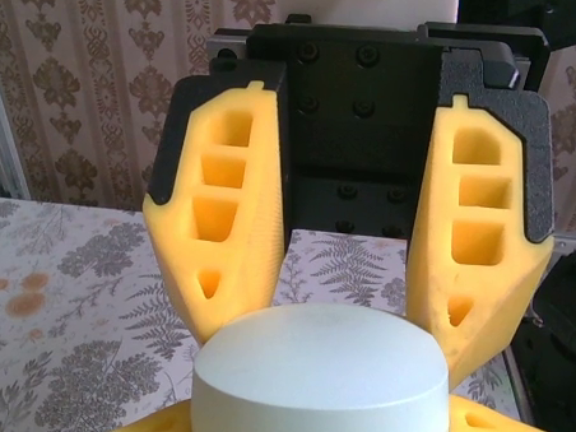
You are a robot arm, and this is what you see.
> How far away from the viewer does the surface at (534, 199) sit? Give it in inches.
4.0 inches.
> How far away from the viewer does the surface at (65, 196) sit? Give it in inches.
32.6 inches.
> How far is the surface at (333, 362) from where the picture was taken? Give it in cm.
6.8 centimeters.
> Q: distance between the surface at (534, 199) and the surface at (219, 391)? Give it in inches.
3.0 inches.
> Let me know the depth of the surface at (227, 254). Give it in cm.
10.2 centimeters.
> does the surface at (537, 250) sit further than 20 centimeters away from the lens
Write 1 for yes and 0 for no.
0
